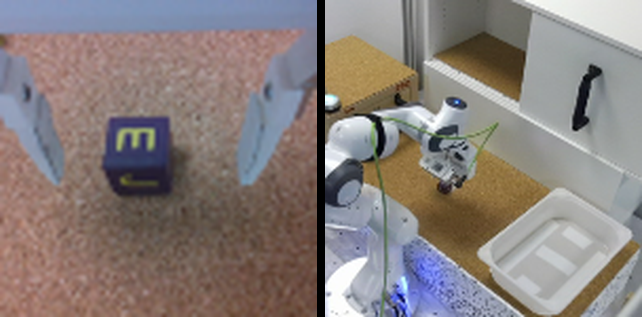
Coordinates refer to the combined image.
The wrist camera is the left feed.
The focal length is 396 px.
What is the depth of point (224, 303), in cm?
20.4
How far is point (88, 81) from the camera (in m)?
0.29
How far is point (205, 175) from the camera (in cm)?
24.3
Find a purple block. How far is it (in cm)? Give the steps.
Position in the image: (137, 156)
Endpoints: (137, 119), (137, 194)
Size in the image = 194 - 119 = 75 px
Real size ≈ 4.4 cm
Depth = focal length × real size / size in the image = 396 × 4.4 / 75 = 23.2 cm
